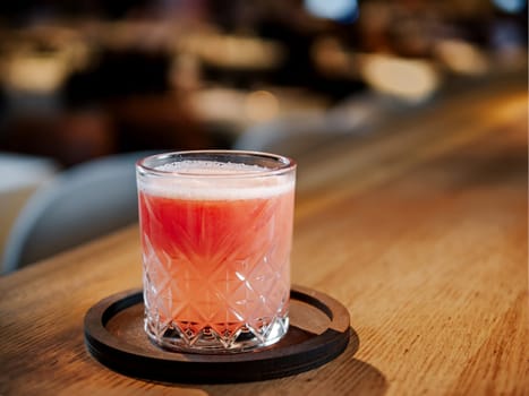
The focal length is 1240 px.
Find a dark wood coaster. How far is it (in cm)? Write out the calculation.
Pixel: (192, 368)
Edge pixels: (87, 345), (357, 338)
Span in pixels = √((357 - 87)² + (345 - 338)²) = 270 px
Real span ≈ 13.8 cm
Depth = focal length × real span / span in pixels = 1240 × 13.8 / 270 = 63.4 cm
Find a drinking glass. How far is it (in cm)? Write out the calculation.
Pixel: (215, 248)
Edge pixels: (215, 352), (218, 151)
Span in pixels = √((218 - 215)² + (352 - 151)²) = 201 px
Real span ≈ 10.5 cm
Depth = focal length × real span / span in pixels = 1240 × 10.5 / 201 = 64.8 cm
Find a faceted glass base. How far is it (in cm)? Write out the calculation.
Pixel: (215, 338)
Edge pixels: (151, 339), (286, 333)
Span in pixels = √((286 - 151)² + (339 - 333)²) = 135 px
Real span ≈ 7.0 cm
Depth = focal length × real span / span in pixels = 1240 × 7.0 / 135 = 64.3 cm
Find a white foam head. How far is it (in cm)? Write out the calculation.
Pixel: (215, 181)
Edge pixels: (138, 180), (293, 182)
Span in pixels = √((293 - 138)² + (182 - 180)²) = 155 px
Real span ≈ 8.0 cm
Depth = focal length × real span / span in pixels = 1240 × 8.0 / 155 = 64.0 cm
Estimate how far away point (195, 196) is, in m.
0.64
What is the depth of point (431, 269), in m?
0.81
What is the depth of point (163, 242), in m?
0.65
